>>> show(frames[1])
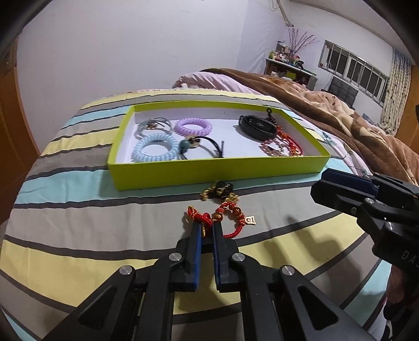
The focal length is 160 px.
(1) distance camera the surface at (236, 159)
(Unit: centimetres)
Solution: 14.4
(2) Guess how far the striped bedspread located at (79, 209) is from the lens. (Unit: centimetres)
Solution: 12.1
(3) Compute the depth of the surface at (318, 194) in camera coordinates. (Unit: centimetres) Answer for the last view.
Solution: 10.1
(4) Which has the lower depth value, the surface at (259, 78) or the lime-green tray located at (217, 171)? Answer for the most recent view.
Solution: lime-green tray located at (217, 171)
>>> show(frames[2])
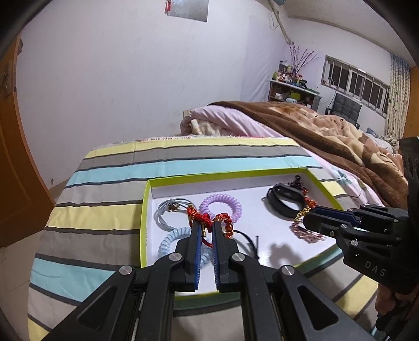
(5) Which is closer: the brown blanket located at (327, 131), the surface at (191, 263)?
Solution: surface at (191, 263)
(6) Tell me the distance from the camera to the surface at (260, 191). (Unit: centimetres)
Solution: 25.3
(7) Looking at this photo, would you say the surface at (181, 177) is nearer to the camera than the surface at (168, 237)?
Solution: No.
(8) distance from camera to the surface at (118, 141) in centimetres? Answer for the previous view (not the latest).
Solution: 15.6
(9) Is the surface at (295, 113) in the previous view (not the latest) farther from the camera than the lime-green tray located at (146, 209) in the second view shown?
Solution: Yes.
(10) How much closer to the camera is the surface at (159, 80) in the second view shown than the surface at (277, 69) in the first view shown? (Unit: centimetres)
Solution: 86.6
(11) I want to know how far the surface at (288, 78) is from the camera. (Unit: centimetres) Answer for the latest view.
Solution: 187.0
